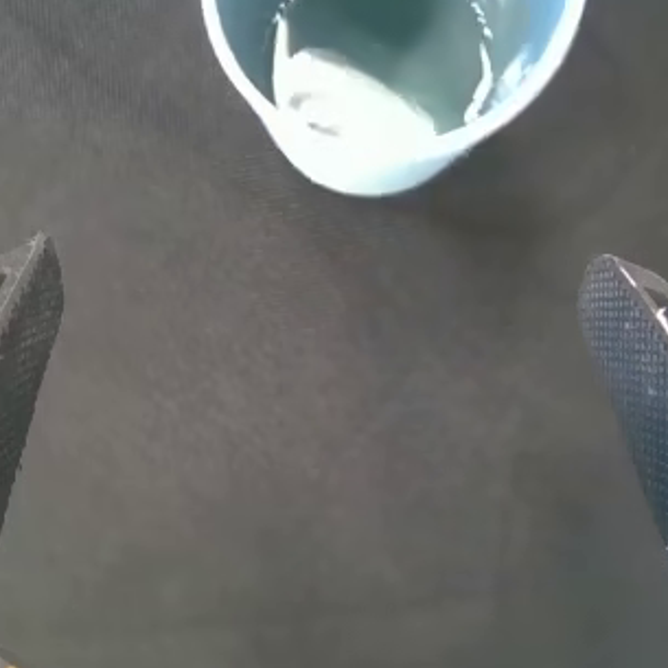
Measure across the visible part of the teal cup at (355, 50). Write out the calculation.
Actual size ~ 6.8 cm
Edge pixels: (213, 50), (568, 50)
Size in pixels = 568 - 213 = 355 px
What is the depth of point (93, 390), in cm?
24.5
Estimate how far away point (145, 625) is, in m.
0.248
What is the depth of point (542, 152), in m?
0.229
